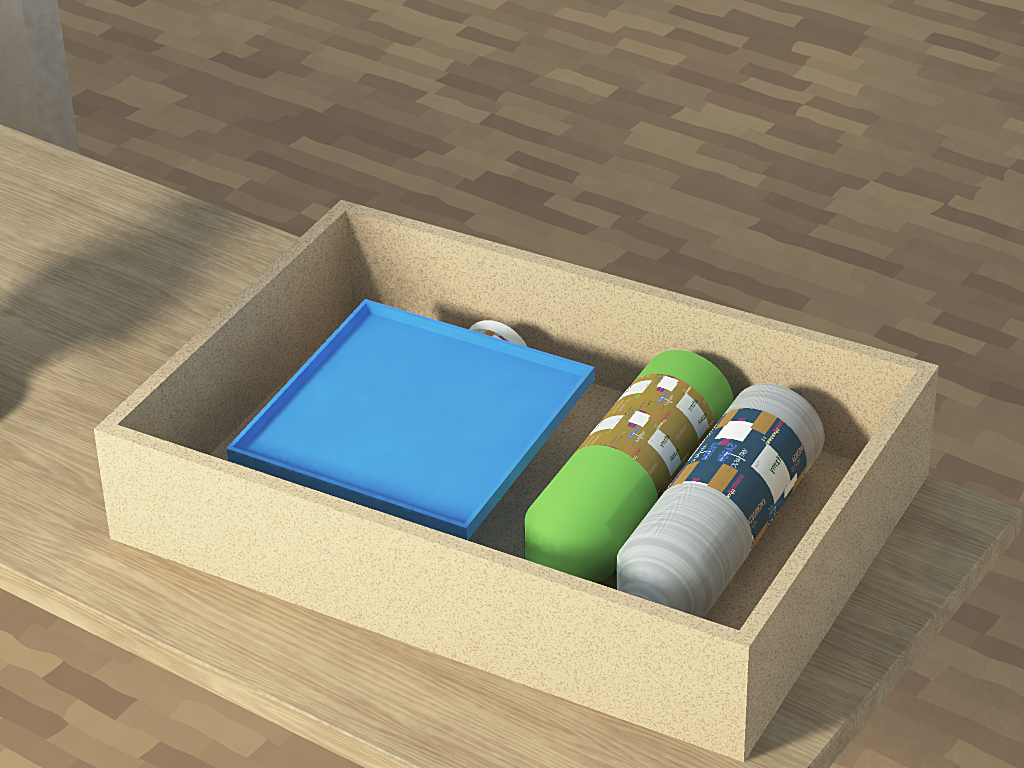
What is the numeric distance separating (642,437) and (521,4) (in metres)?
2.791

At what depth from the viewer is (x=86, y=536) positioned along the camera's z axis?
87.53 inches

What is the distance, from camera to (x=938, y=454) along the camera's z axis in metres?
3.721

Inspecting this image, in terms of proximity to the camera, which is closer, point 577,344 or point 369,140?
point 577,344

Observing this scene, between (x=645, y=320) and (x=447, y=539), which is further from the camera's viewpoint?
(x=645, y=320)

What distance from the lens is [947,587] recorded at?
214.4cm

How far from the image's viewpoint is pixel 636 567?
2059 mm

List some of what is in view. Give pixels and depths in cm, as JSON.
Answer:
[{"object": "bottle", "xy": [625, 465], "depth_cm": 214.7}]

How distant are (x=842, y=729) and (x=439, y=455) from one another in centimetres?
42.2

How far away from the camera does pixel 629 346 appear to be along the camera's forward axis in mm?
2335

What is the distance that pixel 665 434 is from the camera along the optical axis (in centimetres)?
218.8

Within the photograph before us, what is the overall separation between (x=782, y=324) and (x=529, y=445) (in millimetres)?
258

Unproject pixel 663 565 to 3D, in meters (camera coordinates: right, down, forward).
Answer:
(0.122, 0.146, 2.052)

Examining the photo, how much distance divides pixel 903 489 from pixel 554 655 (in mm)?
372

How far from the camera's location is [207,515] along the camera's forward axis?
7.015ft

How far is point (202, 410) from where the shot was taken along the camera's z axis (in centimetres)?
227.5

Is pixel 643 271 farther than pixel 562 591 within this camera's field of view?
Yes

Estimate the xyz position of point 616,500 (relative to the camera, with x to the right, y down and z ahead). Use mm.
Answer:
(87, 97, 2120)
